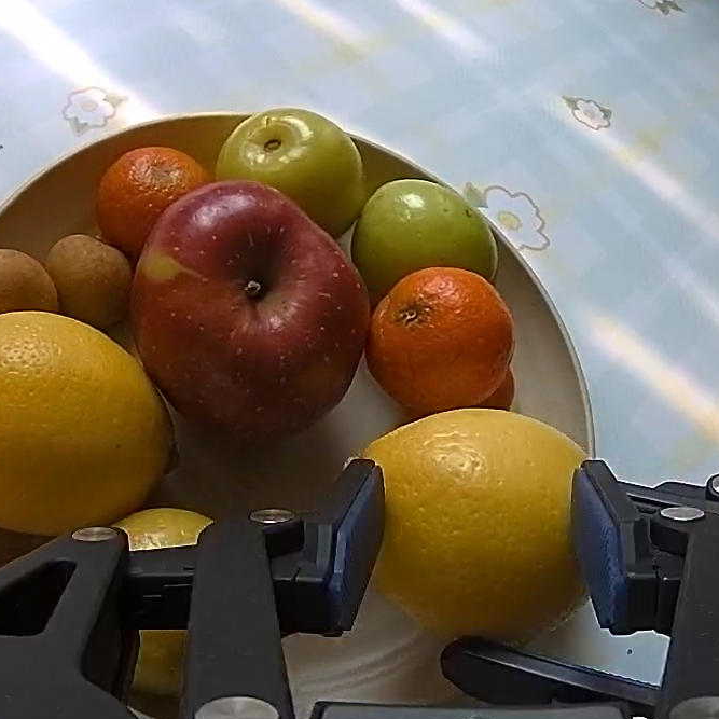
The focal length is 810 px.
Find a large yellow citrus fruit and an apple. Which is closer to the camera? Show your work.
Large yellow citrus fruit: at (479, 486), depth ≈ 14.9 cm
Apple: at (246, 302), depth ≈ 18.3 cm
Compare the depths: 14.9 < 18.3
Answer: large yellow citrus fruit
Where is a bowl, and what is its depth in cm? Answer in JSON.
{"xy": [383, 662], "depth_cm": 19.6}
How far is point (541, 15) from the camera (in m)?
0.41
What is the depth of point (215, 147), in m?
0.25
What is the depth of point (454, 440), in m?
0.16
